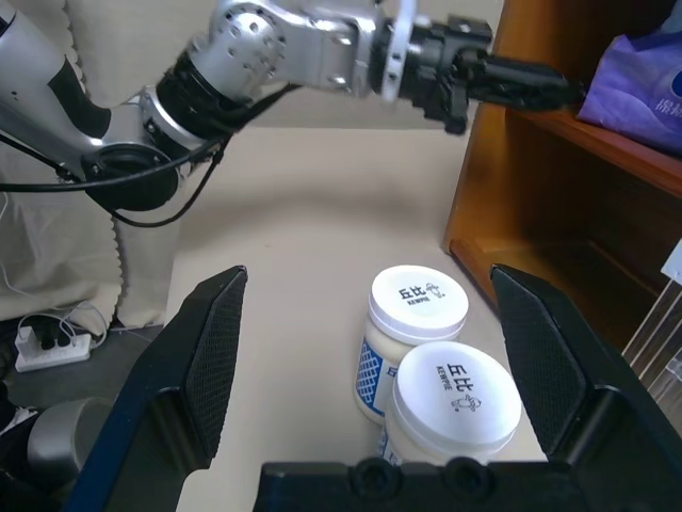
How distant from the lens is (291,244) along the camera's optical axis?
0.426 metres

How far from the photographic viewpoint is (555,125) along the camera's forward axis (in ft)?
0.958

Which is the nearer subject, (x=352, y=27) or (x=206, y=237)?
(x=352, y=27)

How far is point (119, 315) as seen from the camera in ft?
3.631

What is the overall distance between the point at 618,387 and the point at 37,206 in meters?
1.103

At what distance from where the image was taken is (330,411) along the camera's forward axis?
27.7 cm

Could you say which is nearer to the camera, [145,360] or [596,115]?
[145,360]

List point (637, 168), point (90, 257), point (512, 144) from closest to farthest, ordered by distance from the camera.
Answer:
1. point (637, 168)
2. point (512, 144)
3. point (90, 257)

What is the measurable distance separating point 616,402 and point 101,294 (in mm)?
1181

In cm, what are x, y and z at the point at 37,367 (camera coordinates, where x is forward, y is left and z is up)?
(100.0, 71.7, -27.1)

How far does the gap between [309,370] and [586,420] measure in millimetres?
246

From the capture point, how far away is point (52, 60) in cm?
26.0

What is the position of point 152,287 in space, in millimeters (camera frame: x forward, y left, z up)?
(1112, 485, -86)

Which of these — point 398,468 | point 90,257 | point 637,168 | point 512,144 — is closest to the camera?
point 398,468

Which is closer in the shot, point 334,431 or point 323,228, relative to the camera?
point 334,431

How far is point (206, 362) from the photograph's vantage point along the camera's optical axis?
7.7cm

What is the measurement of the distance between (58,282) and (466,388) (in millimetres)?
1114

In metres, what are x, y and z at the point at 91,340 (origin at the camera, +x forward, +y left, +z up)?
(1.055, 0.619, -0.217)

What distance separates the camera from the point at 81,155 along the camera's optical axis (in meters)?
0.292

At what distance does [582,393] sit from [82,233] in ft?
3.610

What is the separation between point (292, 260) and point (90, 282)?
85.7 centimetres

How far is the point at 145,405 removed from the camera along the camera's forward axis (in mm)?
64

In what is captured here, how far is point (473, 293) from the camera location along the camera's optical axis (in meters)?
0.381
